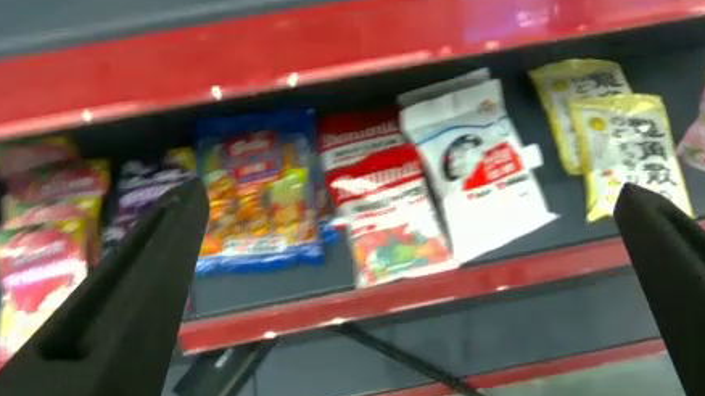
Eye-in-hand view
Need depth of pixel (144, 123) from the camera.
About 755 mm
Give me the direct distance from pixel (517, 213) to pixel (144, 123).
About 521 mm
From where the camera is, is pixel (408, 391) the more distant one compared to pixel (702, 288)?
Yes
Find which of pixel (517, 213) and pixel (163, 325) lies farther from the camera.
Pixel (517, 213)
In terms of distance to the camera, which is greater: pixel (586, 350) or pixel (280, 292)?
Pixel (586, 350)
